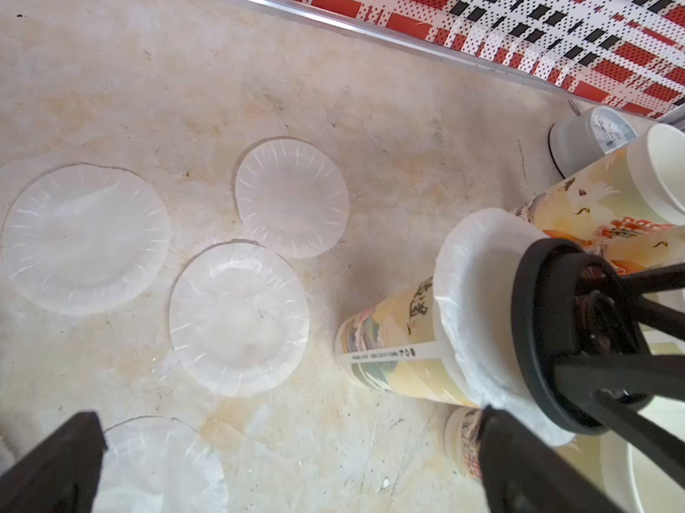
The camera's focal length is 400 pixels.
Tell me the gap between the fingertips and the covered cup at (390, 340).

190 mm

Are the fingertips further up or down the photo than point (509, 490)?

up

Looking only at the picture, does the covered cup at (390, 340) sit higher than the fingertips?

yes

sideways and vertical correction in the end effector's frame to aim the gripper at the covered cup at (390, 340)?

69 mm to the right, then 109 mm down

